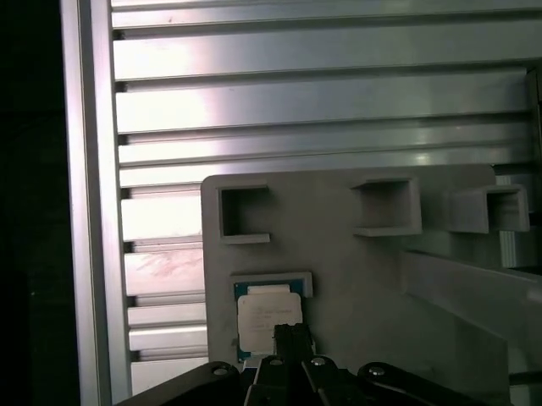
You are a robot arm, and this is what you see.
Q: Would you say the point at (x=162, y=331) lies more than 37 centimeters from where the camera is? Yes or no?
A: No.
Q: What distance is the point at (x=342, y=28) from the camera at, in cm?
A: The depth is 25.2 centimeters.
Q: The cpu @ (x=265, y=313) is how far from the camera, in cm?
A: 22.4 centimeters, roughly.
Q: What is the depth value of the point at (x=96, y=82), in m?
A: Maybe 0.247 meters.
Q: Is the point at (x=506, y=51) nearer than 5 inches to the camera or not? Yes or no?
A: No.
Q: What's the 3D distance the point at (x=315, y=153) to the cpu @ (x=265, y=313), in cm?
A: Around 12.0 centimeters.
